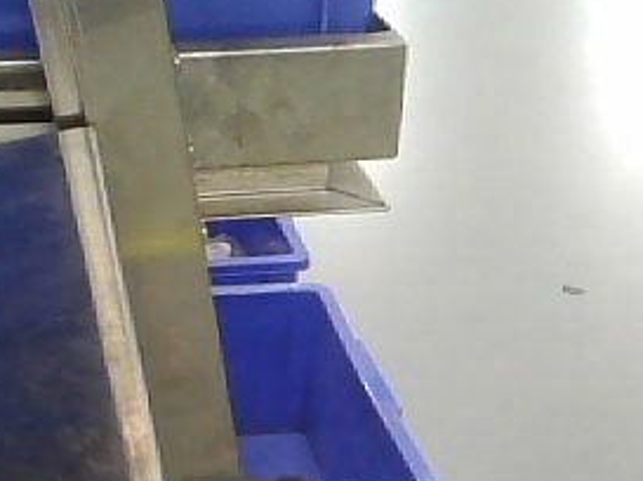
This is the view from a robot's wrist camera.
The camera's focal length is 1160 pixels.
Operator: Camera distance of the spot at x=349, y=449? No need to be exact.
Robot: It's 1.12 m away.
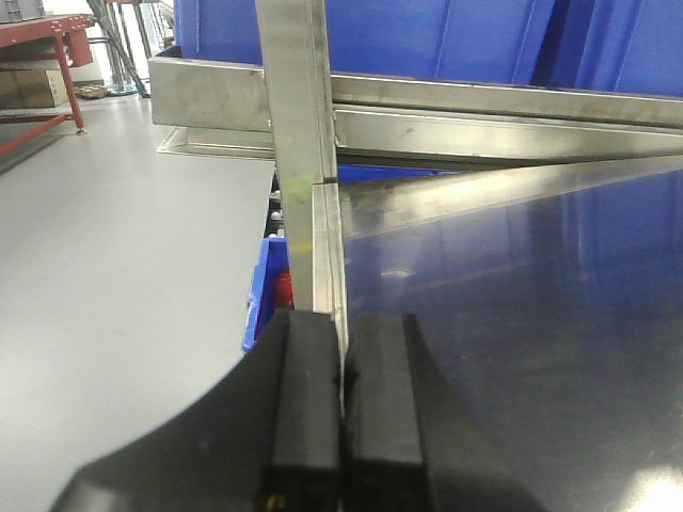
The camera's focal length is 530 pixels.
Operator: Camera distance of the spot at x=51, y=345? No need to be exact.
Robot: It's 1.47 m away.
